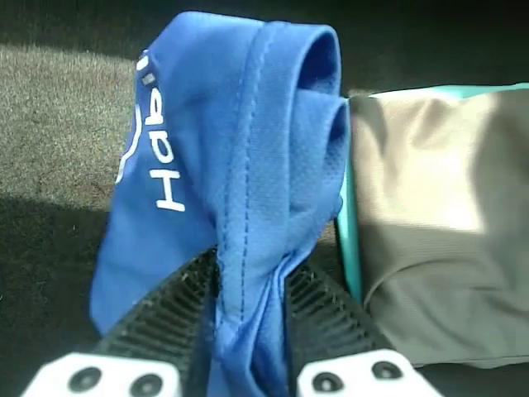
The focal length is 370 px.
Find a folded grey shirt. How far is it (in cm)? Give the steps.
Pixel: (430, 248)
Endpoints: (433, 87), (433, 363)
Size in pixels = 363 − 87 = 276 px
Actual size ≈ 15.8 cm
Distance = focal length × actual size / size in pixels = 370 × 15.8 / 276 = 21.2 cm
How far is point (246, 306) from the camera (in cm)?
10.5
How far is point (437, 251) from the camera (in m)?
0.197
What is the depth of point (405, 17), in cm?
25.6
